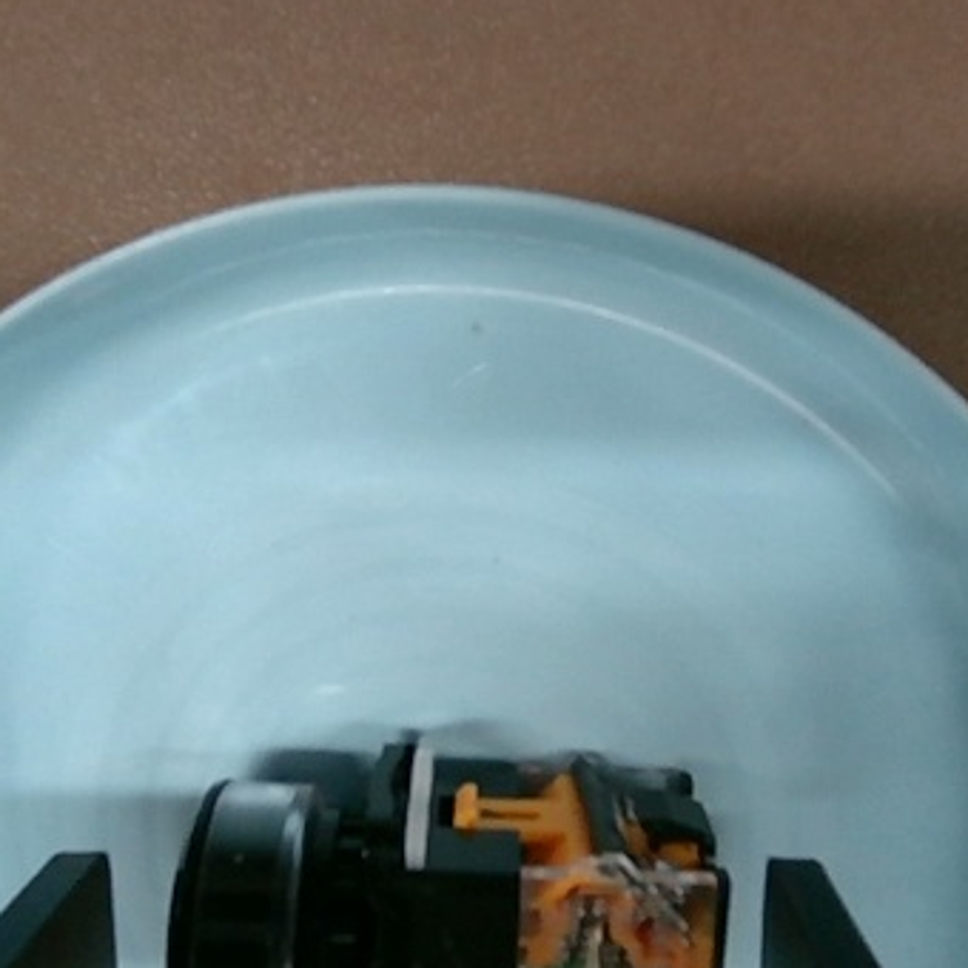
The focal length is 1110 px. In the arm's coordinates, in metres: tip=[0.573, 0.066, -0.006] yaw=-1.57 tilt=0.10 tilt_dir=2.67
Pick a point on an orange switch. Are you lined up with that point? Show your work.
Orange switch: pixel (553, 960)
Going straight down, the gripper lands at: (438, 919)
Error right in the picture ≈ 0.017 m
Error up in the picture ≈ 0.011 m (as if seen from straight overhead; perspective puts the point's pixel below the landing spot)
Picture right, in the arm's axes = (cos(yaw), sin(yaw)) = (cos(-1.57), sin(-1.57)) = (0.001, -1.000)
Picture up, in the arm's axes = (-sin(yaw), cos(yaw)) = (1.000, 0.001)
Move = error right × picture right + error up × picture up = 0.017 × (0.001, -1.000) + 0.011 × (1.000, 0.001) = (0.011, -0.017) m
Goal = tip + move = (0.573, 0.066) + (0.011, -0.017) = (0.584, 0.049) m
Distance to move = √(0.011² + (-0.017)²) = 0.02025 m
Lined up (within 0.02 m)? 0.02025 ≥ 0.02, so no
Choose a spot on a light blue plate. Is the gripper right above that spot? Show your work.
Light blue plate: pixel (442, 437)
Going straight down, the gripper lands at: (438, 919)
Error right in the picture ≈ 0.003 m
Error up in the picture ≈ 0.073 m
Picture right, in the arm's axes = (cos(yaw), sin(yaw)) = (cos(-1.57), sin(-1.57)) = (0.001, -1.000)
Picture up, in the arm's axes = (-sin(yaw), cos(yaw)) = (1.000, 0.001)
Move = error right × picture right + error up × picture up = 0.003 × (0.001, -1.000) + 0.073 × (1.000, 0.001) = (0.073, -0.003) m
Goal = tip + move = (0.573, 0.066) + (0.073, -0.003) = (0.646, 0.063) m
Distance to move = √(0.073² + (-0.003)²) = 0.073 m
Lined up (within 0.02 m)? 0.073 ≥ 0.02, so no
